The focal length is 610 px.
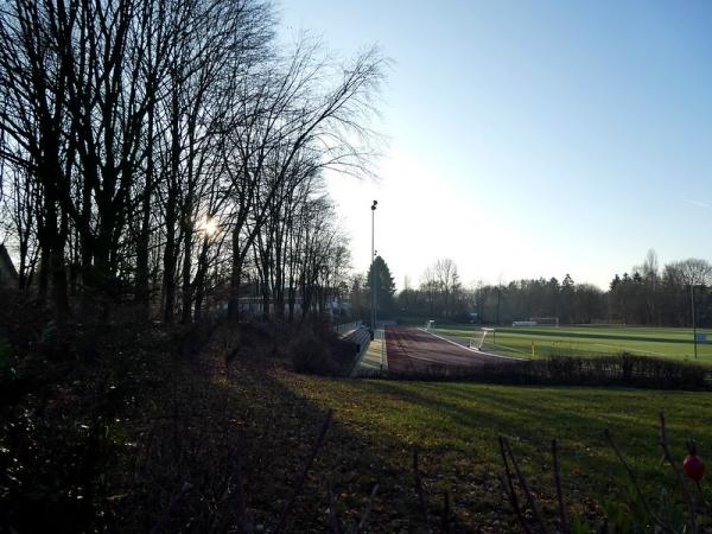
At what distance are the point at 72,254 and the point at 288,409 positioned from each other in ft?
21.4

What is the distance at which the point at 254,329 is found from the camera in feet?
108

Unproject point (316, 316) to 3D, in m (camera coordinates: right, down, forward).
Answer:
(-3.16, 3.92, 48.31)

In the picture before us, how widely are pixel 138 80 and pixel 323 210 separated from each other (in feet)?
86.8

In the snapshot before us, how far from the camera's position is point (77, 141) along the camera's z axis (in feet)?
39.8

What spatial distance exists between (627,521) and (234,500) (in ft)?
6.09

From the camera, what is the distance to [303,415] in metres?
11.7

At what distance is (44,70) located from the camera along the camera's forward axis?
11227 millimetres

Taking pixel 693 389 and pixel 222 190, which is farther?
pixel 693 389

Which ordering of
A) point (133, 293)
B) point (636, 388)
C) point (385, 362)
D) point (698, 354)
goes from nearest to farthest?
point (133, 293) < point (636, 388) < point (385, 362) < point (698, 354)

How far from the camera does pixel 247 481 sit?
12.6ft

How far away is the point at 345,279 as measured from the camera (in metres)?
72.4

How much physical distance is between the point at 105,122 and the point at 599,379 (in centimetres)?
1988

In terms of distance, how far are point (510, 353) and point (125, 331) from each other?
42.0 m

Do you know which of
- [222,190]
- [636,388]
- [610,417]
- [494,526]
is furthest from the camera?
[636,388]

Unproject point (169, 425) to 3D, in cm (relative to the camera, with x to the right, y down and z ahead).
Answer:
(-153, 129, 496)

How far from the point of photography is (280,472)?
7.36m

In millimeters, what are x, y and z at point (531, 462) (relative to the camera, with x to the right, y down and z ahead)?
(2549, 2843, 8844)

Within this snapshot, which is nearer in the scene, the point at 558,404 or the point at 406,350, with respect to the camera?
the point at 558,404

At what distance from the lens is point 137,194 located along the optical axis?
13.8 m

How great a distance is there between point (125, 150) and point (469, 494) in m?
9.78

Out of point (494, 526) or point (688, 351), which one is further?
point (688, 351)

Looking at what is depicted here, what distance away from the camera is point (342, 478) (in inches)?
296
